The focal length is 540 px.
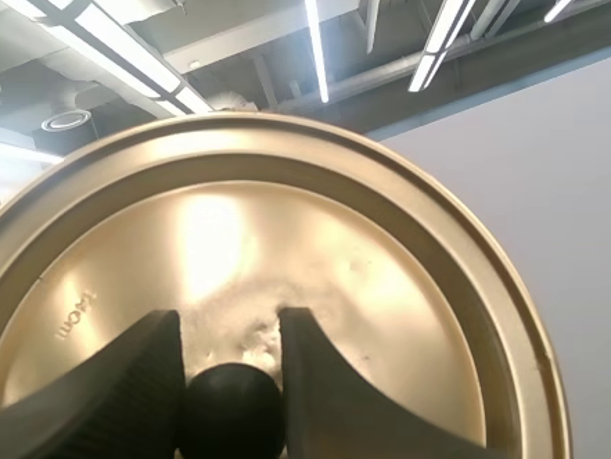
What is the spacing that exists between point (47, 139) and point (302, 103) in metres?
2.53

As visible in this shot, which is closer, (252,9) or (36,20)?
(36,20)

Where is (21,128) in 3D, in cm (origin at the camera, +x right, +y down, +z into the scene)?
(-202.5, -72.2, 376.3)

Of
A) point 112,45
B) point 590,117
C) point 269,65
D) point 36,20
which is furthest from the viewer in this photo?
point 269,65

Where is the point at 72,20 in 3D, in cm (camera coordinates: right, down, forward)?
(-90.6, -81.5, 204.3)

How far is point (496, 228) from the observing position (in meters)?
0.50

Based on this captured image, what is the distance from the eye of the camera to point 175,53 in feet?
12.50

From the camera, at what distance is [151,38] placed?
3.48 metres

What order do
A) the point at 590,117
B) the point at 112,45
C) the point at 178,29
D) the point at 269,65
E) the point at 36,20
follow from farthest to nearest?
1. the point at 269,65
2. the point at 178,29
3. the point at 112,45
4. the point at 36,20
5. the point at 590,117

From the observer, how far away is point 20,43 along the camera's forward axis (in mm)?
2427

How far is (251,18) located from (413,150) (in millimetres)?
3499

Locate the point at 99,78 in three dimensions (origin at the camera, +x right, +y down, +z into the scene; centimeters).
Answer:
(-127.1, -93.1, 325.8)

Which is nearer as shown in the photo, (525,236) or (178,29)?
(525,236)

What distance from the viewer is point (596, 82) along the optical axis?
1.591ft

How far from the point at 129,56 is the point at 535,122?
2.46m

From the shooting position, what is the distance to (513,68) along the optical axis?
17.471ft

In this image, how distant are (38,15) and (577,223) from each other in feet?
6.85

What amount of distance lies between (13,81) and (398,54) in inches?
135.34

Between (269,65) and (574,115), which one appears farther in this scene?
(269,65)

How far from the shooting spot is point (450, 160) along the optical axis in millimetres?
498

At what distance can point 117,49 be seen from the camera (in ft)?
8.05

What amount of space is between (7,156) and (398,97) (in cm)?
359.2

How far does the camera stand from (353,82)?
5289 mm
